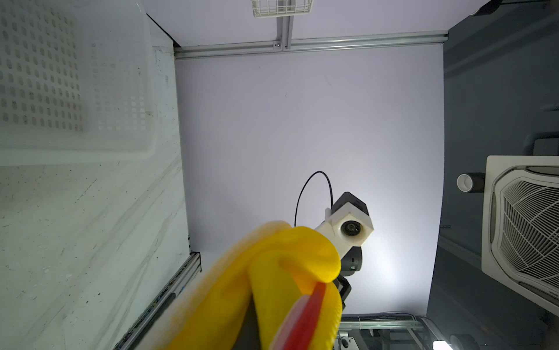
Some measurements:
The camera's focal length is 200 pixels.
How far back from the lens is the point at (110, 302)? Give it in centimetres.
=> 39.1cm
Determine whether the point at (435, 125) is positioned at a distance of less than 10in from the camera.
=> nope
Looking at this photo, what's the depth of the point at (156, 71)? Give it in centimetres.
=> 56.6cm
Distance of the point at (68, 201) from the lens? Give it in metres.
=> 0.321m
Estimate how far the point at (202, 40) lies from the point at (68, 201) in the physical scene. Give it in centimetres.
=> 59.5cm
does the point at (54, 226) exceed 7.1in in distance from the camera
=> yep
